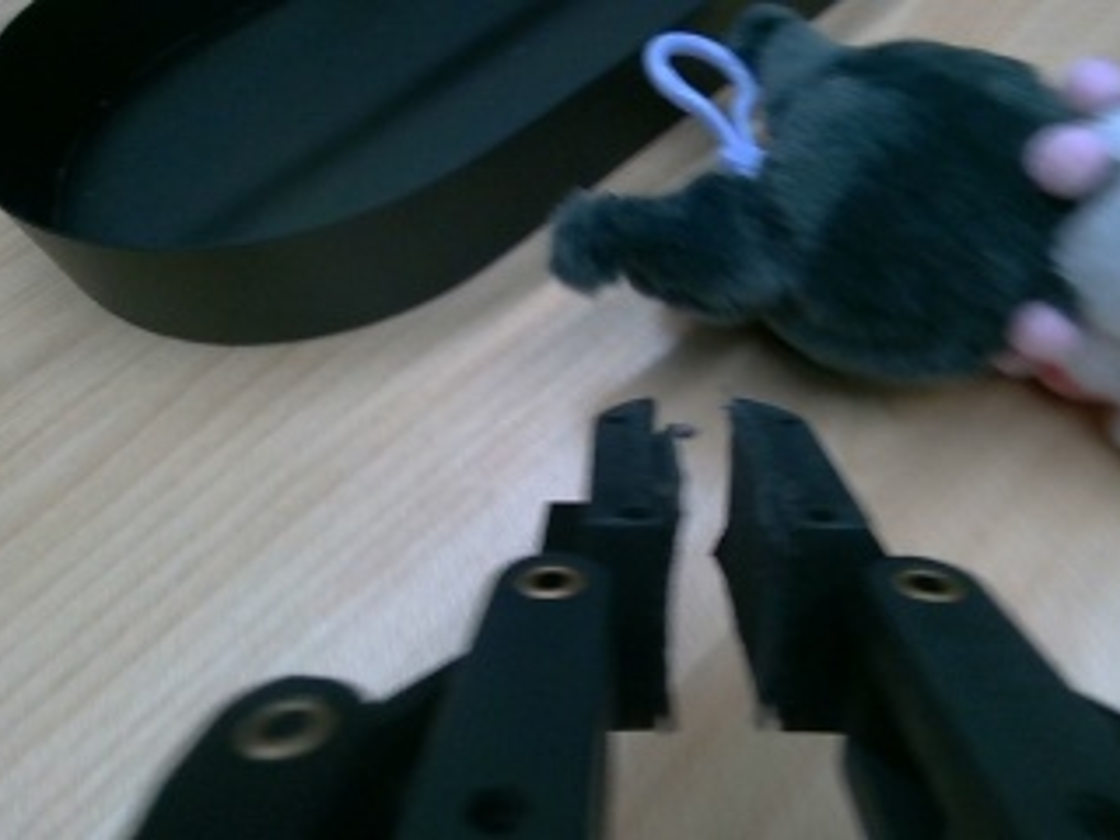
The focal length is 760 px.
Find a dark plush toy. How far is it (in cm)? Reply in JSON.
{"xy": [869, 250], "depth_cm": 12.6}
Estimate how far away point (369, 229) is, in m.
0.157
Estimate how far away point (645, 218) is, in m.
0.133
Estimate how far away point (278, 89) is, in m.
0.222
